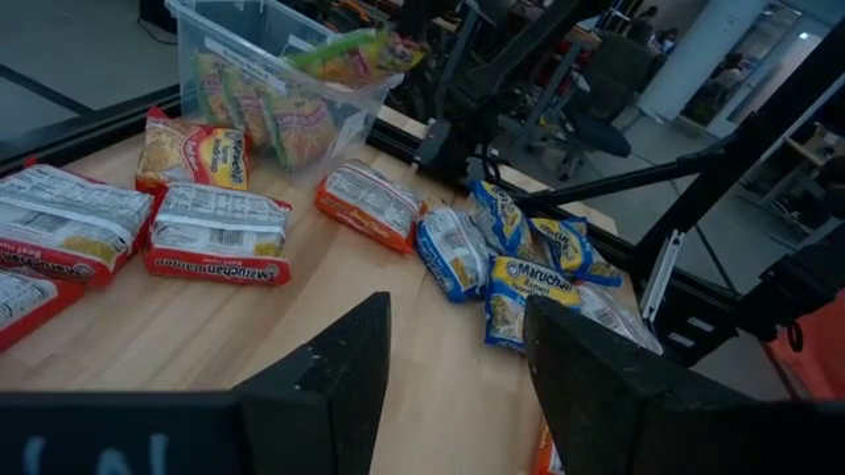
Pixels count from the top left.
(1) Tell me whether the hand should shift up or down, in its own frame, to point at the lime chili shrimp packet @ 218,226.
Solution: down
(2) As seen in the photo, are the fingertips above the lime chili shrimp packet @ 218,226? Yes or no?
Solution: no
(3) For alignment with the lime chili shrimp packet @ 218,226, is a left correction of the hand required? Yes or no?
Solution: yes
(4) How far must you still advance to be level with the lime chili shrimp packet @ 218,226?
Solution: ~29.3 cm
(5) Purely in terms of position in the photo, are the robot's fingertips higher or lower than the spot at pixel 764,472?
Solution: higher
